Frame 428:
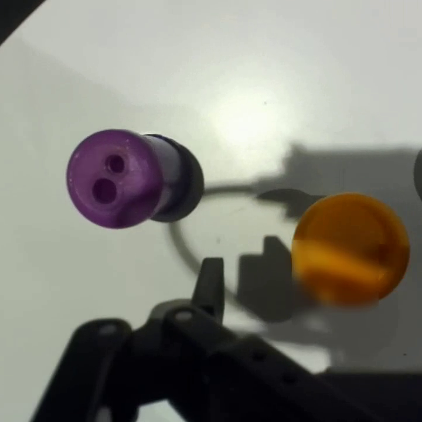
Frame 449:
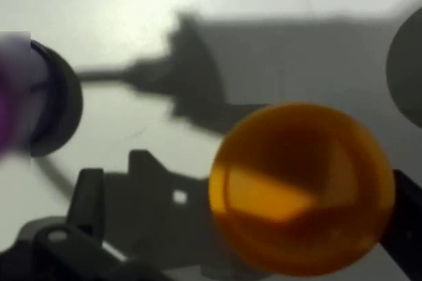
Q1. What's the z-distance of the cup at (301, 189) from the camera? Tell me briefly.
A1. 145 millimetres, roughly.

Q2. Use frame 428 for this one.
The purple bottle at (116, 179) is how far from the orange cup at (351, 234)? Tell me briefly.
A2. Close to 106 millimetres.

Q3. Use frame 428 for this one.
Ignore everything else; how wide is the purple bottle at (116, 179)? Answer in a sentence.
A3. That'd be about 42 millimetres.

